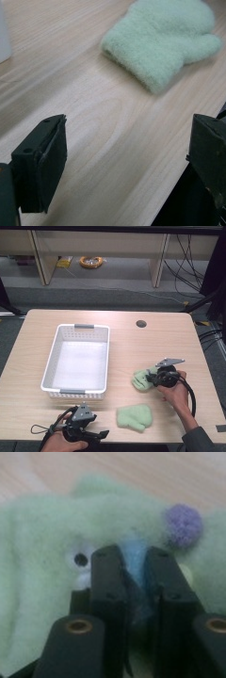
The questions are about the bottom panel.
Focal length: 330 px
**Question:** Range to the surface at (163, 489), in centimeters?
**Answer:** about 15.2cm

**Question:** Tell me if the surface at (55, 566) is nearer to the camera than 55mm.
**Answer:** no

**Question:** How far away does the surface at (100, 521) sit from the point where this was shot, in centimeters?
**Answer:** about 9.6cm

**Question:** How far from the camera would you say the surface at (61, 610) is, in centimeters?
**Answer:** about 9.2cm

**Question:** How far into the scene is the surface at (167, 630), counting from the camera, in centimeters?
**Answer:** about 7.6cm

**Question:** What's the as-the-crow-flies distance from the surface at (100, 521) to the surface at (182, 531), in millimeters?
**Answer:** about 24mm

